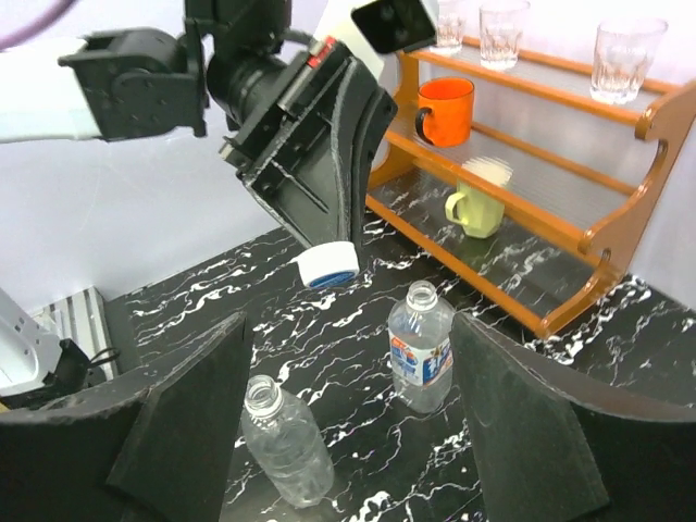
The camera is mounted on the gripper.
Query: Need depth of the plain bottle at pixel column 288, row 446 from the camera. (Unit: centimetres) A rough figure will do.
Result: 37 centimetres
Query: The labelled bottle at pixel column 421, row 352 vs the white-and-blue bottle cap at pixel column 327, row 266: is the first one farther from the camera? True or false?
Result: True
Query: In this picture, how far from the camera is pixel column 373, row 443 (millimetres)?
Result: 516 millimetres
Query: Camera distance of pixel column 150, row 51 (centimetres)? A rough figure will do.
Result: 26 centimetres
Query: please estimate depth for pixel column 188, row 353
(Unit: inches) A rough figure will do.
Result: 4 inches
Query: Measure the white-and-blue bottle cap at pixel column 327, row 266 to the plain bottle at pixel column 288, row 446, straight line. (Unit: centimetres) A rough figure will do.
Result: 23 centimetres
